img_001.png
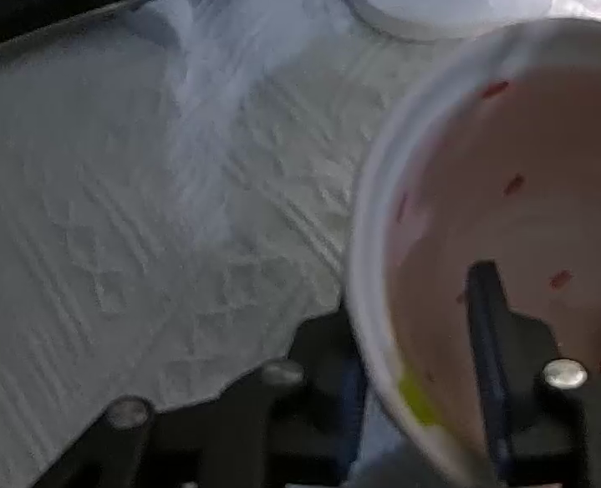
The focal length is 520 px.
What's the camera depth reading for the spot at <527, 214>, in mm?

Depth: 136 mm.

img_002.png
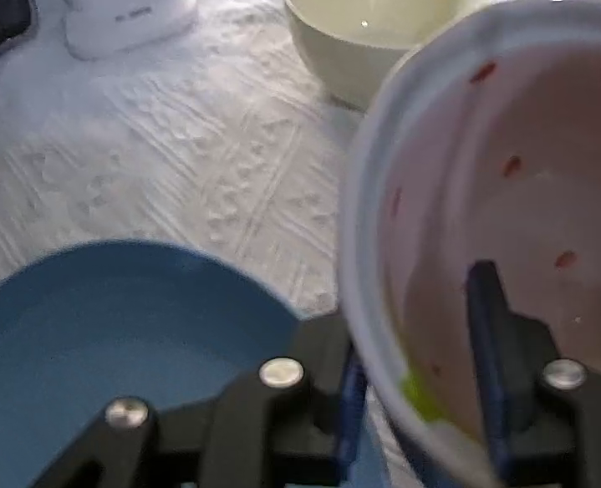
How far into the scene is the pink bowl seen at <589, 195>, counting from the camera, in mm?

About 131 mm from the camera.

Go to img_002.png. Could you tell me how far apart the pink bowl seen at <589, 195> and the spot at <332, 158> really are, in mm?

Around 157 mm, point to point.

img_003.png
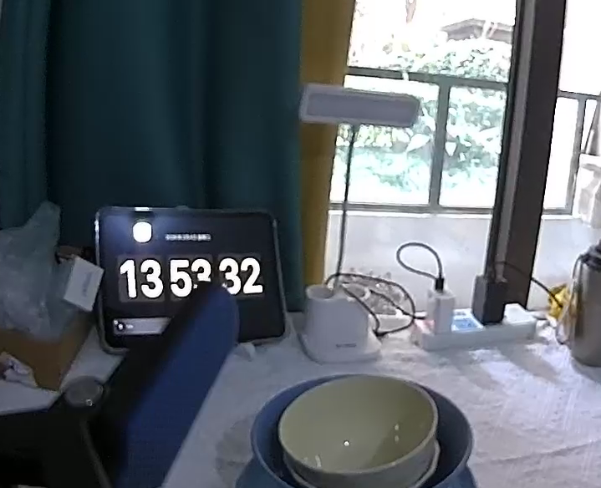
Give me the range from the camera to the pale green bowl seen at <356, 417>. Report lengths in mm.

It's 412 mm away.

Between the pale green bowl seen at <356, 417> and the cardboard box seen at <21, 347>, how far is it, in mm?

The distance is about 361 mm.

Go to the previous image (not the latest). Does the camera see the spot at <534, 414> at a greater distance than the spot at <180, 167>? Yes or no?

No

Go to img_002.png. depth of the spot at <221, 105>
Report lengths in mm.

About 293 mm.

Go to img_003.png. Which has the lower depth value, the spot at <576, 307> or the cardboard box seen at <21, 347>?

The cardboard box seen at <21, 347>, it seems.

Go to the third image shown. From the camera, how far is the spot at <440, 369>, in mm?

The spot at <440, 369> sits about 641 mm away.

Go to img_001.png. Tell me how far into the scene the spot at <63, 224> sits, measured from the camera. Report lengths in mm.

150 mm, roughly.

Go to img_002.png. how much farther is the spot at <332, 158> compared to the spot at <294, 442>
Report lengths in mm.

Depth difference is 193 mm.

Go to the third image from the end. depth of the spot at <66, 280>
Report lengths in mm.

It's about 143 mm away.

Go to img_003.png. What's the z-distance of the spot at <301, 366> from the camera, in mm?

The spot at <301, 366> sits about 638 mm away.

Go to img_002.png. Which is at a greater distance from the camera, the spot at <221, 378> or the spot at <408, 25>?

The spot at <408, 25>, it's more distant.

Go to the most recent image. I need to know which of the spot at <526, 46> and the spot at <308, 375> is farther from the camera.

The spot at <526, 46> is the farther one.

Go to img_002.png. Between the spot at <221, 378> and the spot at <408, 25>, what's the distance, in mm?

About 241 mm apart.

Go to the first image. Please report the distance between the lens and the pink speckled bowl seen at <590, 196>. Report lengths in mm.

132 mm or so.

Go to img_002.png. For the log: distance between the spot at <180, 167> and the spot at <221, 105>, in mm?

About 49 mm.

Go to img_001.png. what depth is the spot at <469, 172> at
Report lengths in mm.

Estimated at 127 mm.

